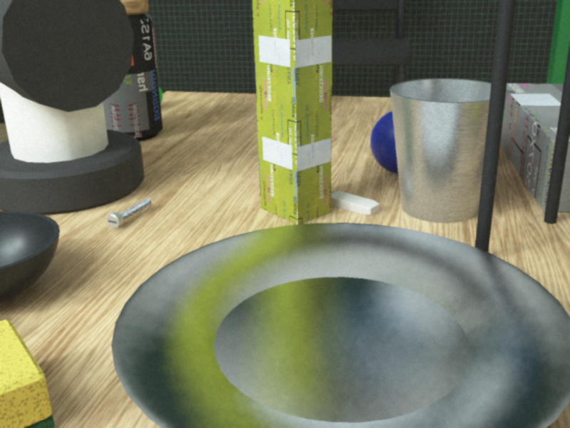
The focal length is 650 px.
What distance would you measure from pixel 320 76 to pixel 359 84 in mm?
2531

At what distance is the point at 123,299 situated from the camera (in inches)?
14.87

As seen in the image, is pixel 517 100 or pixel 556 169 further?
pixel 517 100

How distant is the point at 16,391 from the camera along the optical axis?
10.27 inches

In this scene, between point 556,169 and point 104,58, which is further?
point 104,58

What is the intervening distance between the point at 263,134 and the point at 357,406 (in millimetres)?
244

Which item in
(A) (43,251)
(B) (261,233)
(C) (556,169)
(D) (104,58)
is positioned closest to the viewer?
(A) (43,251)

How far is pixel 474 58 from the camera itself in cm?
279.8

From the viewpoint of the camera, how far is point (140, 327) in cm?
32.1

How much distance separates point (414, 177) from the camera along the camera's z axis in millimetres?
463

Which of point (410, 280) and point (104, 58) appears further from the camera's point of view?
point (104, 58)

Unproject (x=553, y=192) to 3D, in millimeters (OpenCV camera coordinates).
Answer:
(188, -15, 455)

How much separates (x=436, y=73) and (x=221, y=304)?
2.667 metres

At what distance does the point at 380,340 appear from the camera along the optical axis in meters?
0.326

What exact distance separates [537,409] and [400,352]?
0.245 feet

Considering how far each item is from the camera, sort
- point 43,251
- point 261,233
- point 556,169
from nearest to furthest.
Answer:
1. point 43,251
2. point 261,233
3. point 556,169

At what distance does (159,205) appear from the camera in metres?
0.514

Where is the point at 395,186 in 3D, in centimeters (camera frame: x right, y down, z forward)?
(9.2, -2.3, 54.0)

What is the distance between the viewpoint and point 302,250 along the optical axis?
40.6 centimetres

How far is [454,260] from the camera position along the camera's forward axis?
38.3 centimetres

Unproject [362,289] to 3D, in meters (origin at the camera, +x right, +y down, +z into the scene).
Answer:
(0.045, 0.044, 0.374)

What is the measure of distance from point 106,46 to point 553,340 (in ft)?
1.213

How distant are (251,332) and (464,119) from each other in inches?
8.12
